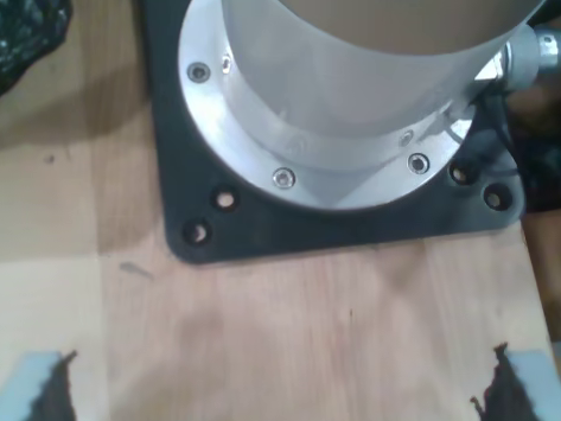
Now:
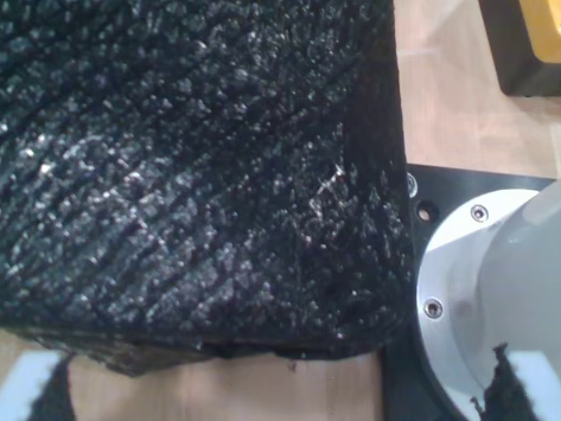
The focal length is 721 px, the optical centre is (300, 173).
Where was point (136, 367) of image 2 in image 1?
out of view
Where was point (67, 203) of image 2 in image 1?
out of view
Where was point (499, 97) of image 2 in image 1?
out of view
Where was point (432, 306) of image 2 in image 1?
[197, 70]
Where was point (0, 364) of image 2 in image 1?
out of view
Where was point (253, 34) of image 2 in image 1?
out of view
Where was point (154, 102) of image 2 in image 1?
out of view
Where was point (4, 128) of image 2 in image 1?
out of view
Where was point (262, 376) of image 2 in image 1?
[15, 174]
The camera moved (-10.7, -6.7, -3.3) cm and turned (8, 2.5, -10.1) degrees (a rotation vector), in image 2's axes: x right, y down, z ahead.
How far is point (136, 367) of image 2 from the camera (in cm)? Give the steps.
Same point in image 1: out of view, so can't triangulate
Depth ~ 27.4 cm
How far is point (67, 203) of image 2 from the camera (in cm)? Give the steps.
Same point in image 1: out of view, so can't triangulate
Depth ~ 21.8 cm
